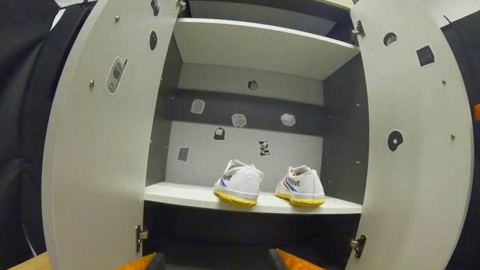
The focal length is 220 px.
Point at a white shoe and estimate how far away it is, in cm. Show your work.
Position in the image: (237, 186)
Endpoints: (221, 177), (259, 190)
Span in pixels = √((259 - 221)² + (190 - 177)²) = 40 px
Physical span ≈ 7.3 cm
Distance = focal length · physical span / span in pixels = 220 · 7.3 / 40 = 40.1 cm
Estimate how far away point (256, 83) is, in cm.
69.8
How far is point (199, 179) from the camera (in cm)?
69.9
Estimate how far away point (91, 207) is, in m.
0.213
